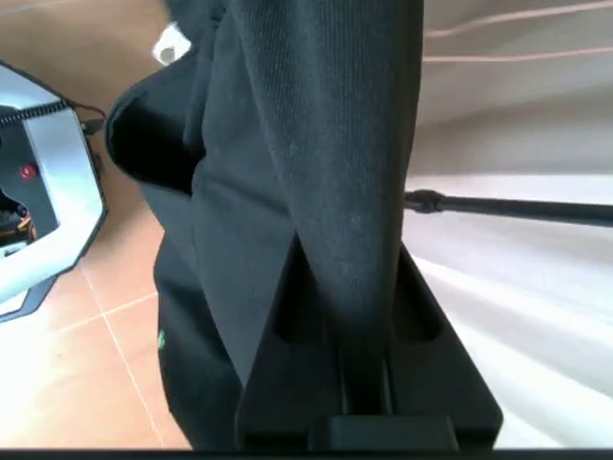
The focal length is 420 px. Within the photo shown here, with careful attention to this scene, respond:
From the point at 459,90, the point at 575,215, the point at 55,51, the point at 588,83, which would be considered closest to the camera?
the point at 575,215

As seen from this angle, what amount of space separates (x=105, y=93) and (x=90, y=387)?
0.810m

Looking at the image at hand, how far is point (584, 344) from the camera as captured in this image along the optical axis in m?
0.661

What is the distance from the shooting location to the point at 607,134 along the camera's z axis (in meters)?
0.564

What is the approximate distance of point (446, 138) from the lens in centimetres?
84.8

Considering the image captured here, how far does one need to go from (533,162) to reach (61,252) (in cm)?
99.7

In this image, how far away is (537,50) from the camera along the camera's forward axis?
61.0 centimetres

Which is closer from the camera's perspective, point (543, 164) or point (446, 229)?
point (543, 164)

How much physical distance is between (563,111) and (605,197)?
0.456 feet

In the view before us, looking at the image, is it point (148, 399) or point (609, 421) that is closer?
point (609, 421)

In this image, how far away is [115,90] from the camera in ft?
3.587

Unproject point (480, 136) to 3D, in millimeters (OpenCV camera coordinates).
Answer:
(323, -174, 763)

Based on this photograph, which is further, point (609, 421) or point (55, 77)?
point (55, 77)

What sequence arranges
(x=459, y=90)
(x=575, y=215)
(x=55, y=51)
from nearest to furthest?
1. (x=575, y=215)
2. (x=459, y=90)
3. (x=55, y=51)

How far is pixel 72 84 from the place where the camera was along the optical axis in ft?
3.453

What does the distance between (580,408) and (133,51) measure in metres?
1.268

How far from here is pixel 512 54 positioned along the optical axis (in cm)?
64.7

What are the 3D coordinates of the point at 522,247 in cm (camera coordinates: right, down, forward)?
(38.5, 3.1, 73.1)

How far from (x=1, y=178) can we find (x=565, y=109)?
1.068m

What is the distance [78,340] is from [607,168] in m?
1.259

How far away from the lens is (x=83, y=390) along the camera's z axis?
1.168 metres

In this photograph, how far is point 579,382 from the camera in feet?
2.268

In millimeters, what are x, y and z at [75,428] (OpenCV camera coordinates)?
(-654, 564, 1177)
